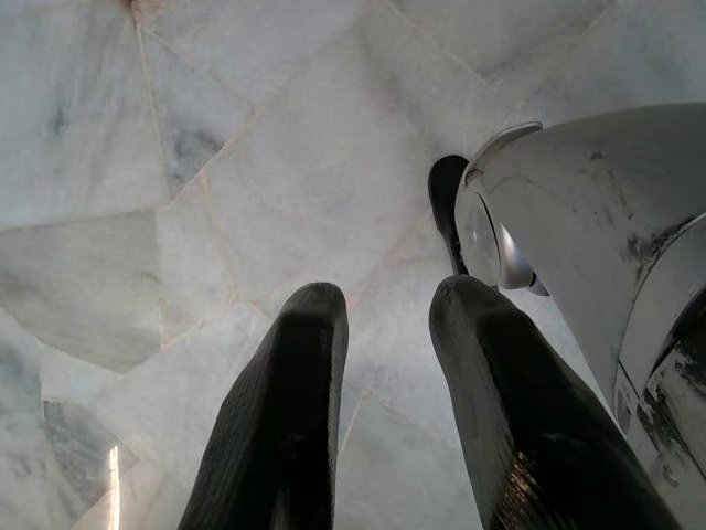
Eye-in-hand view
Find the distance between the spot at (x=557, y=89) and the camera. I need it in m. I'd estimate 0.606 meters.
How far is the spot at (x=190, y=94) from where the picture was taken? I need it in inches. Estimated at 26.3 inches.
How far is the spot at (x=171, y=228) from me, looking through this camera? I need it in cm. Looks like 70.2 centimeters.
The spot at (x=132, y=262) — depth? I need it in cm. Looks like 72.0 centimeters.
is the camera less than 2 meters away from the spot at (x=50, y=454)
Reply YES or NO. YES
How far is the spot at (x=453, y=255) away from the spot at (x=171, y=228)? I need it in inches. Somewhere around 17.1 inches.
